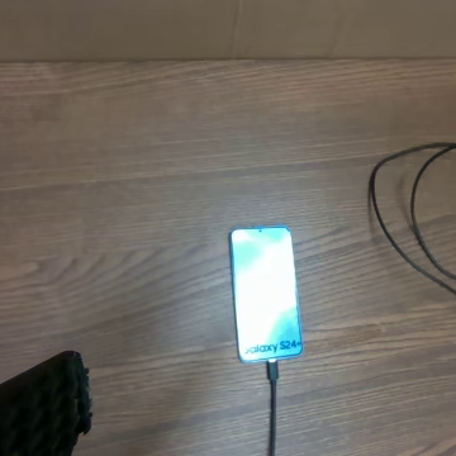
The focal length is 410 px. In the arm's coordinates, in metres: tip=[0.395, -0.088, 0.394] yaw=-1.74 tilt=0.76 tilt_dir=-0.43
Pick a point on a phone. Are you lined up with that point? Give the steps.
Phone: at (264, 267)
Where the gripper would land if lowered straight down: (198, 349)
Offset right in the picture ≈ 0.072 m
Offset up in the picture ≈ 0.097 m
Picture right, in the arm's axes = (cos(yaw), sin(yaw)) = (cos(-1.74), sin(-1.74)) = (-0.168, -0.986)
Picture up, in the arm's axes = (-sin(yaw), cos(yaw)) = (0.986, -0.168)
Move = offset right × picture right + offset up × picture up = 0.072 × (-0.168, -0.986) + 0.097 × (0.986, -0.168) = (0.084, -0.087) m
Target = tip + move = (0.395, -0.088) + (0.084, -0.087) = (0.479, -0.175) m
Length of the move = √(0.084² + (-0.087)²) = 0.121 m
Lined up (within 0.02 m)? 0.121 ≥ 0.02, so no
